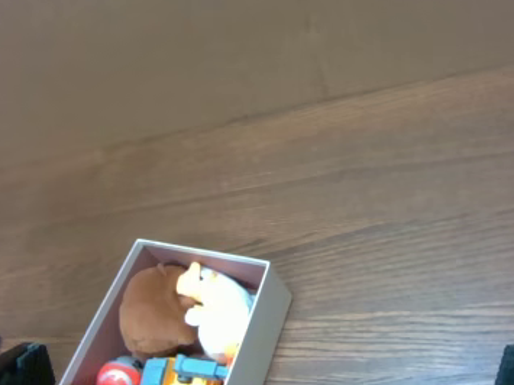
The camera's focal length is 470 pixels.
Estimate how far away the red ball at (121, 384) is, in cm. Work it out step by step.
Actual span ≈ 4.6 cm
Endpoints: (97, 384), (139, 384)
Span in the image = 139 - 97 = 42 px
Depth = focal length × actual span / span in the image = 470 × 4.6 / 42 = 51.5 cm
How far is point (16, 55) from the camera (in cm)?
73.4
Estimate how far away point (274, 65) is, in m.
0.72
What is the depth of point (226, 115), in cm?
81.3
